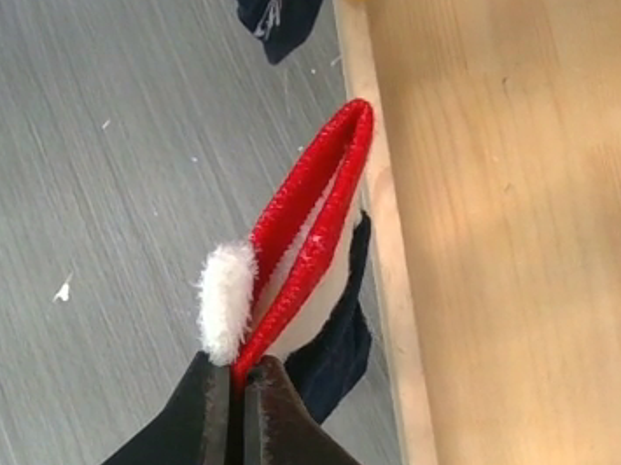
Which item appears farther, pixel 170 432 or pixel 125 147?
pixel 125 147

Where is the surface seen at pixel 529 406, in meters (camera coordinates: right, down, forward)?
(0.135, 0.109, 0.477)

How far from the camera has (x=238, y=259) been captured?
131 millimetres

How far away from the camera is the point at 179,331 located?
499 millimetres

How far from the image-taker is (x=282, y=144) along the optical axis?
522 mm

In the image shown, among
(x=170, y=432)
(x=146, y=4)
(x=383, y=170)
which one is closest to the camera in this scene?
(x=170, y=432)

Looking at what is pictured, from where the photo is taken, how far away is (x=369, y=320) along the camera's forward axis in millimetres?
495

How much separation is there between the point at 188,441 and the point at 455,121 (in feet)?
1.470

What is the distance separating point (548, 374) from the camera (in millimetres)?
481

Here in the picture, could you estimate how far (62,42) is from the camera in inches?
21.46

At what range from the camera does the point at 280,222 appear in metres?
0.138

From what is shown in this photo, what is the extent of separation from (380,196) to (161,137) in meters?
0.167

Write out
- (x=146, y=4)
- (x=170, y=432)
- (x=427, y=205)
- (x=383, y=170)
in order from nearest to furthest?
1. (x=170, y=432)
2. (x=383, y=170)
3. (x=427, y=205)
4. (x=146, y=4)

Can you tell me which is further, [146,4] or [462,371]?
[146,4]

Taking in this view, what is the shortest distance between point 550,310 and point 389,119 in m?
0.161

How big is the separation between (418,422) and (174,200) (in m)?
0.220

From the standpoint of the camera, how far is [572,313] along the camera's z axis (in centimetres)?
48.8

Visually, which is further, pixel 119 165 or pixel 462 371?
pixel 119 165

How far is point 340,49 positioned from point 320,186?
388 mm

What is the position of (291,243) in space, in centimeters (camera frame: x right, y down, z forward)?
(-0.4, 0.2, 13.8)

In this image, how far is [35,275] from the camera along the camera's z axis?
51.1cm

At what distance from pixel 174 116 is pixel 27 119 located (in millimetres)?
108

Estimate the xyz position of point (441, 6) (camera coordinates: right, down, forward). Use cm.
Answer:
(8.8, -15.3, 53.1)
